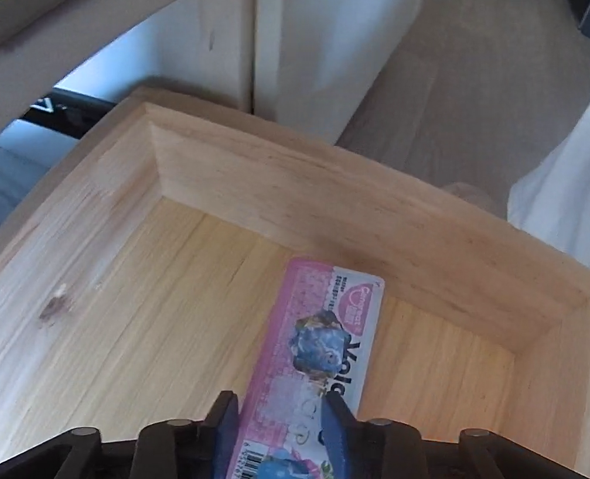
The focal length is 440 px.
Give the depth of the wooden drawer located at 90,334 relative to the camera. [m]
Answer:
0.181 meters
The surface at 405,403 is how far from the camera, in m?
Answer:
0.179 meters
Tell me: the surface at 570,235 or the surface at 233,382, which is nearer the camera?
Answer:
The surface at 233,382
